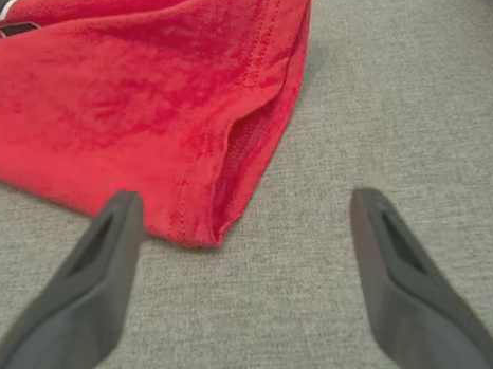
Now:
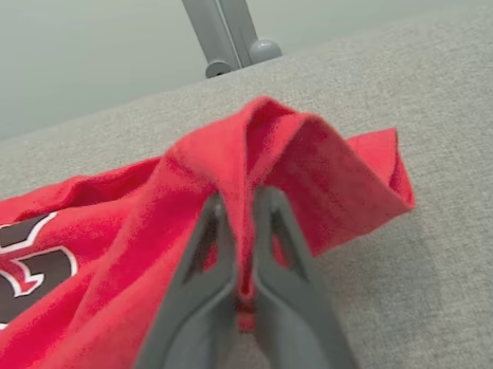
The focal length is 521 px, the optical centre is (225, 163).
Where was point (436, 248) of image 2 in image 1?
[309, 77]
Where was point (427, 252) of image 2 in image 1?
[302, 78]
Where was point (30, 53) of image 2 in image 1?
out of view
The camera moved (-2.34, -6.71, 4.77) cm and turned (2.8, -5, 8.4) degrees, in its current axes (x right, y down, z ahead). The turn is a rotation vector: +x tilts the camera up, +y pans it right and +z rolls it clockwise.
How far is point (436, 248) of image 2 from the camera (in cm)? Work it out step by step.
In image 1: (309, 77)
Lens distortion: small
Corrected for the turn = (309, 77) rotated by (-2.8, 5, -8.4) degrees = (344, 87)
Parallax in y = 87 - 248 = -161 px
Pixels from centre = 87 - 163 = -76 px
Depth = (focal length * move down - pixels from centre * move ahead) / parallax = (521 * (-6.71) - (-76) * 4.77) / (-161) = (-3495.91 - (-362.52)) / (-161) = -3133.39 / (-161) = 19.5 cm
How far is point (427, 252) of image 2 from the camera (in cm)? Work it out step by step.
In image 1: (302, 78)
Lens distortion: small
Corrected for the turn = (302, 78) rotated by (-2.8, 5, -8.4) degrees = (337, 89)
Parallax in y = 89 - 252 = -163 px
Pixels from centre = 89 - 163 = -74 px
Depth = (focal length * move down - pixels from centre * move ahead) / parallax = (521 * (-6.71) - (-74) * 4.77) / (-163) = (-3495.91 - (-352.98)) / (-163) = -3142.93 / (-163) = 19.3 cm
